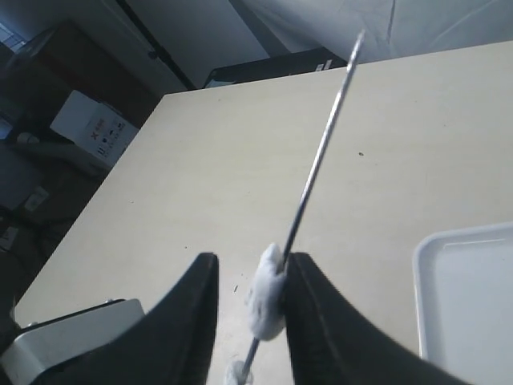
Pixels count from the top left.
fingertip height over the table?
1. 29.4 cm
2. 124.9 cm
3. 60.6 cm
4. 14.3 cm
1. 29.4 cm
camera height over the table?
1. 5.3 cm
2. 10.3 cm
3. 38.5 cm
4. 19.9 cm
3. 38.5 cm
